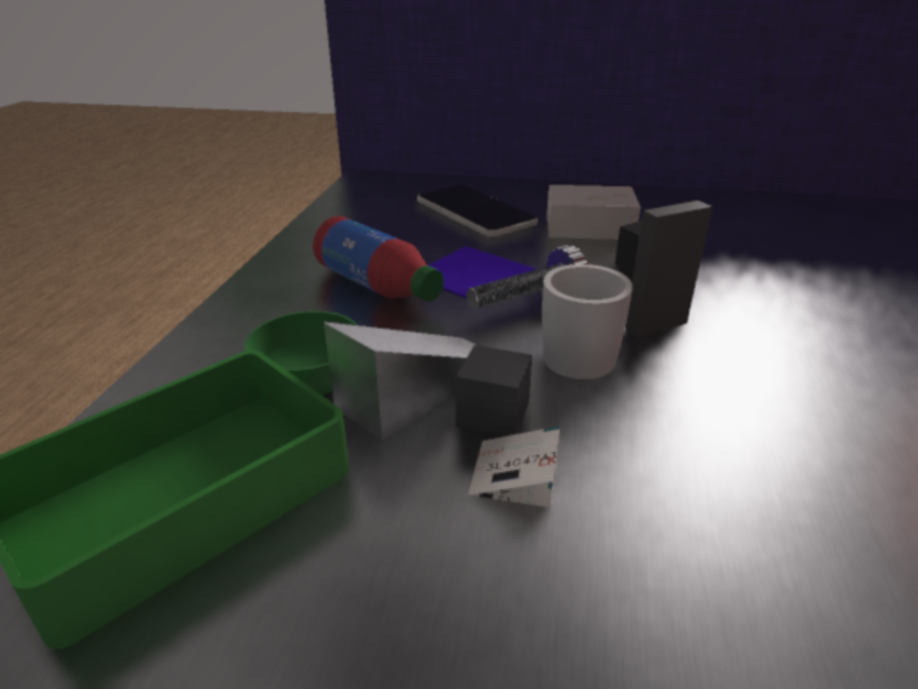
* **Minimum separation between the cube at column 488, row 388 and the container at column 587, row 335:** 4.3 cm
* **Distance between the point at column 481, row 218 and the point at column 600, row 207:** 14.0 cm
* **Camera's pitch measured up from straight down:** 58 degrees
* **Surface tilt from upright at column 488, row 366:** 90 degrees
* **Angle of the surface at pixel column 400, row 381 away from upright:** 0 degrees
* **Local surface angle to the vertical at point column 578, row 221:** 0 degrees
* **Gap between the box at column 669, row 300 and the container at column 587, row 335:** 3.0 cm
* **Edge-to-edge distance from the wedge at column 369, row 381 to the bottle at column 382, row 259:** 5.2 cm
